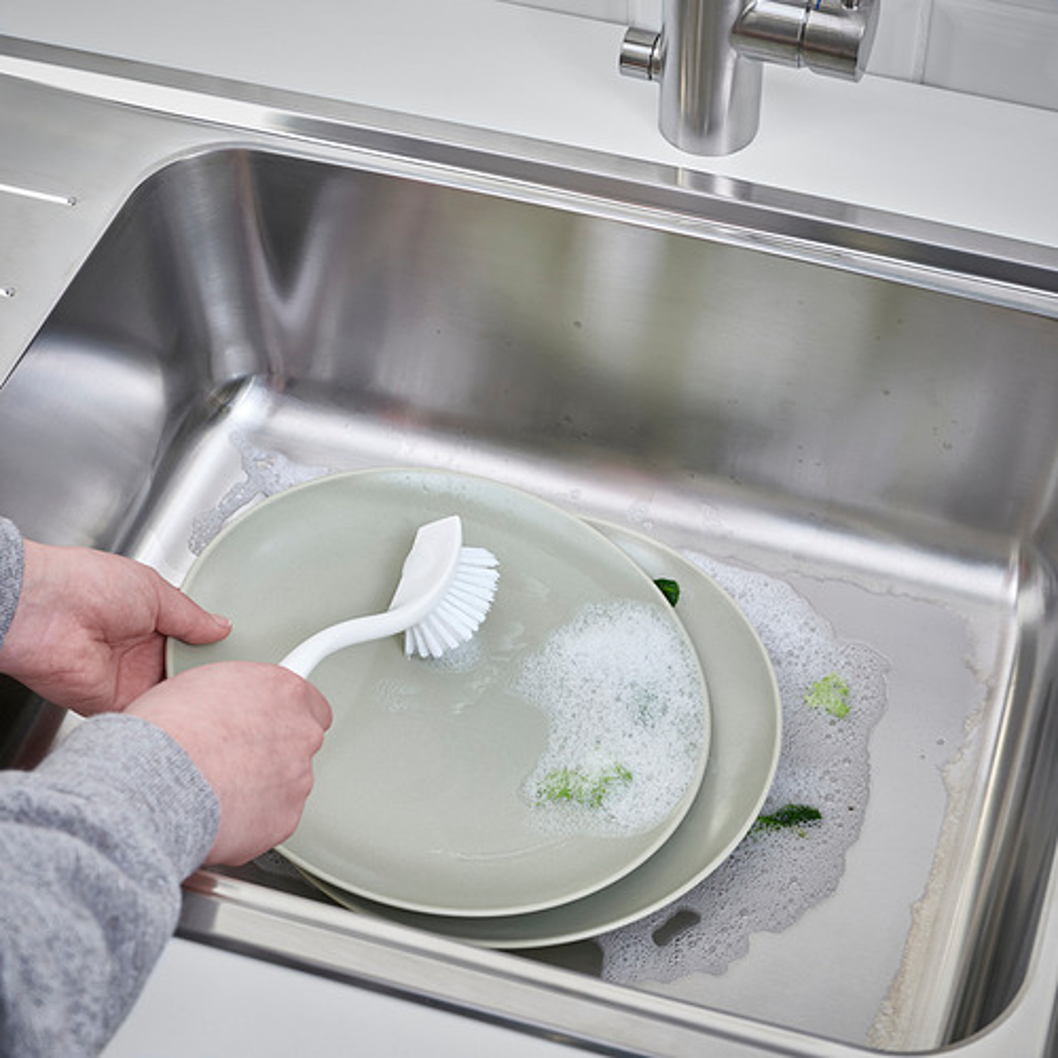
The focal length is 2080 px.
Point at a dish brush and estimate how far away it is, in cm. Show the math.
Position in the image: (420, 602)
Endpoints: (299, 673), (494, 557)
Apparent size = √((494 - 299)² + (673 - 557)²) = 227 px
True size ≈ 10.4 cm
Distance from the camera = focal length × true size / apparent size = 2080 × 10.4 / 227 = 95.3 cm
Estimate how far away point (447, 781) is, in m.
0.927
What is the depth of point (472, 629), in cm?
95.6
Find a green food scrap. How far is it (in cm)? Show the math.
Position in the image: (582, 786)
Endpoints: (536, 792), (631, 777)
Apparent size = √((631 - 536)² + (792 - 777)²) = 96 px
True size ≈ 4.3 cm
Distance from the camera = focal length × true size / apparent size = 2080 × 4.3 / 96 = 93.2 cm
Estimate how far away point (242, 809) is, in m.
0.792
